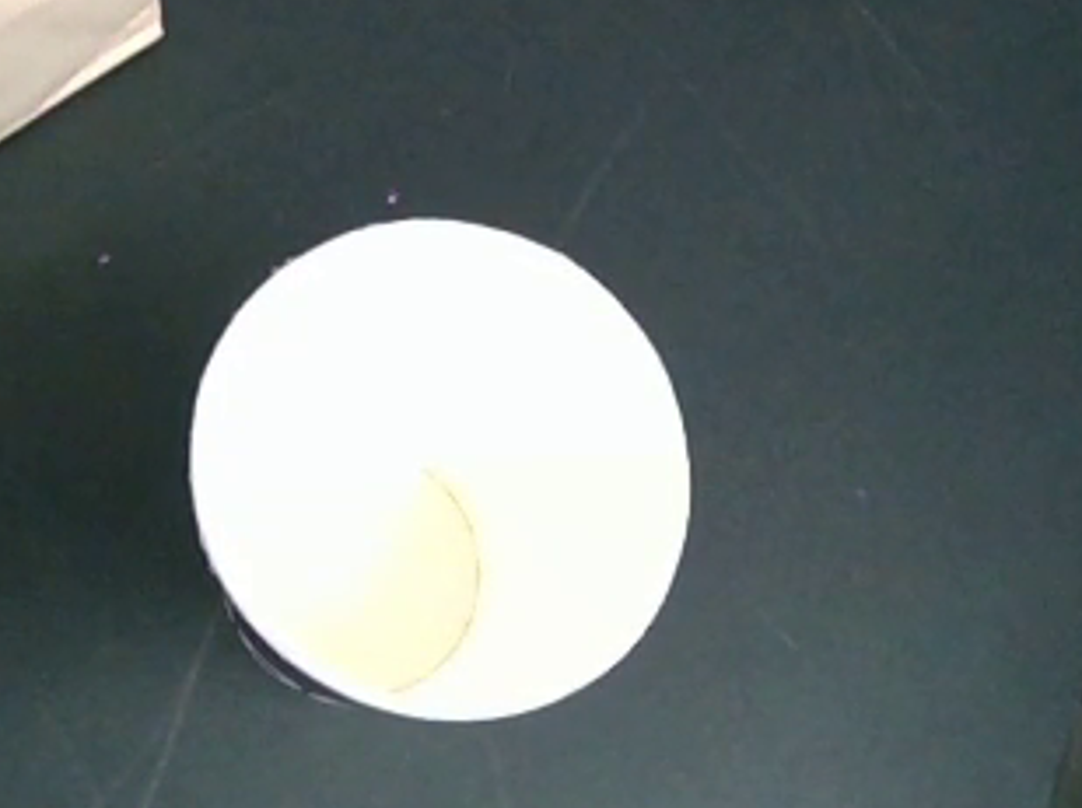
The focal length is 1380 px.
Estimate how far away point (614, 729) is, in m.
0.33
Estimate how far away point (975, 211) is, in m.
0.41
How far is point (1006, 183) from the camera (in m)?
0.42
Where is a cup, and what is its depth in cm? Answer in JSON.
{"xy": [439, 470], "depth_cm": 33.9}
